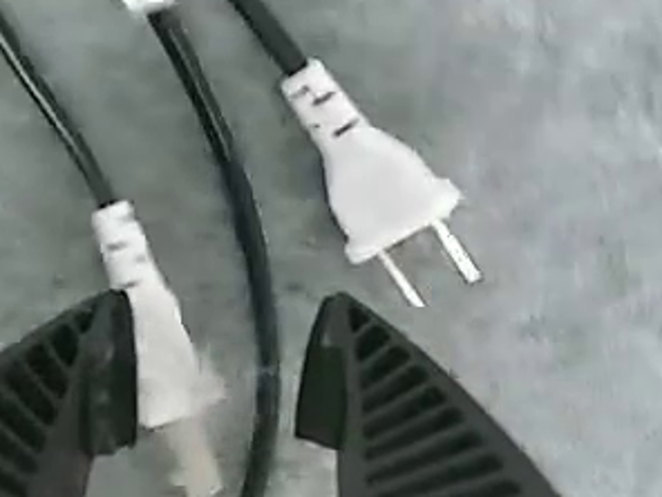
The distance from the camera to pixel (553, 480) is 0.24 meters.
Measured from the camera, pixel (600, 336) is 0.24 meters away.
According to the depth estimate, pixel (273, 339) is 0.20 meters from the camera.
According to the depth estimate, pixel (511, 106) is 0.23 meters from the camera.
